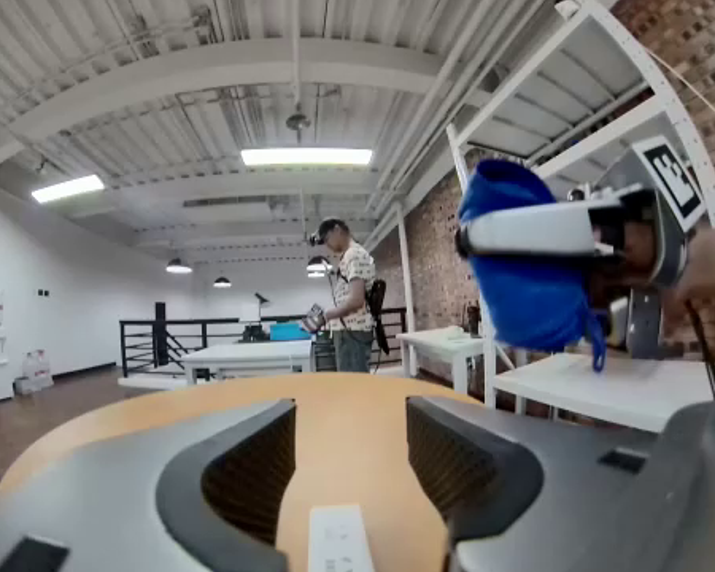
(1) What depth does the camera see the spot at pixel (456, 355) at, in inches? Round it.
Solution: 49 in
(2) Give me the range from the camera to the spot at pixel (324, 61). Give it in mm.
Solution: 1194 mm
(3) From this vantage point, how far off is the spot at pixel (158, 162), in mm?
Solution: 2084 mm
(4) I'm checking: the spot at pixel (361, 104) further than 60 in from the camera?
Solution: yes
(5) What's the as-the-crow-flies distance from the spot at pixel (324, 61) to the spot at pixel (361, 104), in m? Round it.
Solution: 0.76 m
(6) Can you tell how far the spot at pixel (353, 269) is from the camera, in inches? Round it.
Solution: 57 in
